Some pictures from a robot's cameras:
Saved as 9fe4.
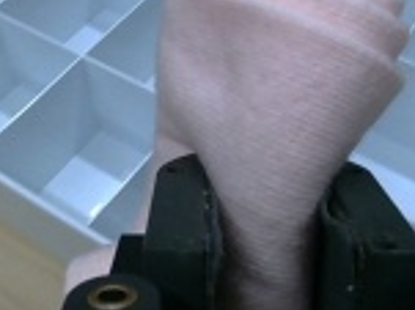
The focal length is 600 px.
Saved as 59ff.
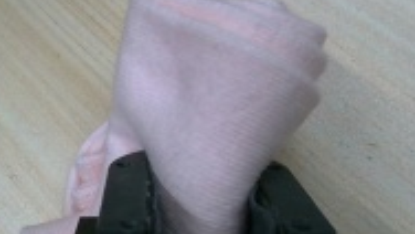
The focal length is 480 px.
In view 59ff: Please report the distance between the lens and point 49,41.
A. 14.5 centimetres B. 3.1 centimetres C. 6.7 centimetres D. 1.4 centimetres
A
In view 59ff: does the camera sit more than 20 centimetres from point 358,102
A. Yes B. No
B
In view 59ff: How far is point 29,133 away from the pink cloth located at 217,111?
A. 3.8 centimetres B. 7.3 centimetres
B
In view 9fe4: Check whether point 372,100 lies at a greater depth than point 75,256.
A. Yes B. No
B
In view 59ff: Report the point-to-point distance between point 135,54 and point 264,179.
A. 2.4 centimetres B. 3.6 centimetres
B
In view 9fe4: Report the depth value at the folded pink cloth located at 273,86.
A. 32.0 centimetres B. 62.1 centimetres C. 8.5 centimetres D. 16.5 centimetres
C
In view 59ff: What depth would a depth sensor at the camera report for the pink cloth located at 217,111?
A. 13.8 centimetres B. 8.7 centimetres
B
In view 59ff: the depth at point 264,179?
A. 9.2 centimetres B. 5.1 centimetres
A
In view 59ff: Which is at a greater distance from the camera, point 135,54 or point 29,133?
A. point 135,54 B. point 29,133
B
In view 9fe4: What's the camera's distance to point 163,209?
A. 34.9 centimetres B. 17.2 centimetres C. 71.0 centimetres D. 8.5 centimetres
D
